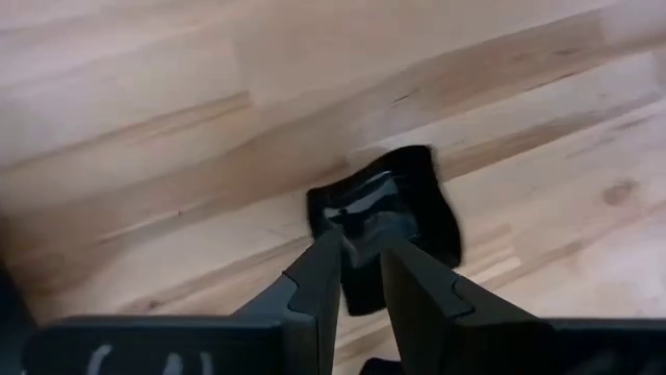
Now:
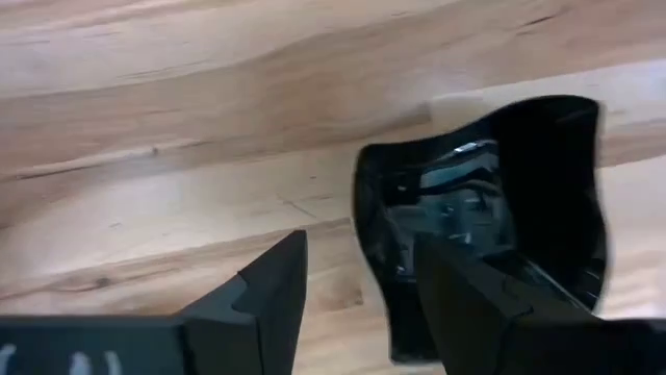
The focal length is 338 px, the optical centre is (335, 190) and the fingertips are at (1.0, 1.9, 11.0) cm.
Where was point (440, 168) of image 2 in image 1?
[361, 193]
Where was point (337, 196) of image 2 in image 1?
[299, 222]
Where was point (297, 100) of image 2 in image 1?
[264, 168]
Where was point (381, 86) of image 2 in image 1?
[314, 152]
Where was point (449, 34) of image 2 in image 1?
[350, 115]
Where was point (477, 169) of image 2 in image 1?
[385, 190]
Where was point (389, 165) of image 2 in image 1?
[327, 198]
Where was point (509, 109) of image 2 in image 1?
[385, 156]
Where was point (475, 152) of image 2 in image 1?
[381, 179]
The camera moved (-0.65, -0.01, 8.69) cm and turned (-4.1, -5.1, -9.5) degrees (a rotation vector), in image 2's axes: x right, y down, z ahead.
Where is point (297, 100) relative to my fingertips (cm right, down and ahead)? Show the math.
Same point in image 1: (264, 168)
Lens distortion: small
With the camera's turn undone = (264, 168) rotated by (4.1, 5.1, 9.5) degrees = (301, 135)
Disparity in y = 135 - 100 = 35 px
Pixels from centre = 135 - 190 = -55 px
Depth = (focal length × move down - pixels from centre × move ahead) / disparity = (338 × (-0.01) - (-55) × 8.69) / 35 = (-3.38 - (-477.95)) / 35 = 474.57 / 35 = 13.6 cm
Right of the camera = (x - centre x) × depth / focal length = (297 - 335) × 13.6 / 338 = -1.5 cm
Down from the camera = (y - centre y) × depth / focal length = (100 - 190) × 13.6 / 338 = -3.6 cm
From the fingertips = (right, down, depth) - fingertips = (-1.5, -3.6, 13.6) - (1.0, 1.9, 11.0) = (-2.5, -5.5, 2.6) cm
Is that point where the fingertips would close? no
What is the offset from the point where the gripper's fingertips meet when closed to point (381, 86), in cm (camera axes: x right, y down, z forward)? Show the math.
Same point in image 1: (314, 152)
Lens distortion: small
With the camera's turn undone = (314, 152) rotated by (4.1, 5.1, 9.5) degrees = (353, 127)
Disparity in y = 127 - 86 = 41 px
Pixels from centre = 127 - 190 = -63 px
Depth = (focal length × move down - pixels from centre × move ahead) / disparity = (338 × (-0.01) - (-63) × 8.69) / 41 = (-3.38 - (-547.47)) / 41 = 544.09 / 41 = 13.3 cm
Right of the camera = (x - centre x) × depth / focal length = (381 - 335) × 13.3 / 338 = 1.8 cm
Down from the camera = (y - centre y) × depth / focal length = (86 - 190) × 13.3 / 338 = -4.1 cm
From the fingertips = (right, down, depth) - fingertips = (1.8, -4.1, 13.3) - (1.0, 1.9, 11.0) = (0.8, -6.0, 2.3) cm
Is that point where the fingertips would close? no
